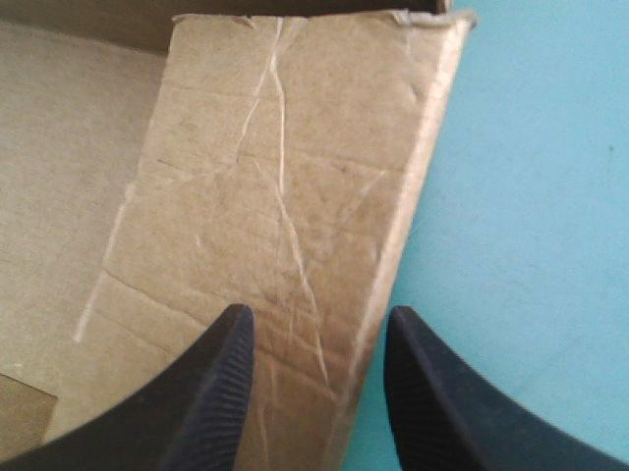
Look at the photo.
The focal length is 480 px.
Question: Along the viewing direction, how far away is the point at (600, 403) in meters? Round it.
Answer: 0.21 meters

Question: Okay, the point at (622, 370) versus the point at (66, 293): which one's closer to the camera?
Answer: the point at (622, 370)

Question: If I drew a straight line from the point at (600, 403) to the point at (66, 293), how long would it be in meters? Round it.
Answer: 0.25 meters

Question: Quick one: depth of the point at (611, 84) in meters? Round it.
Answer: 0.24 meters

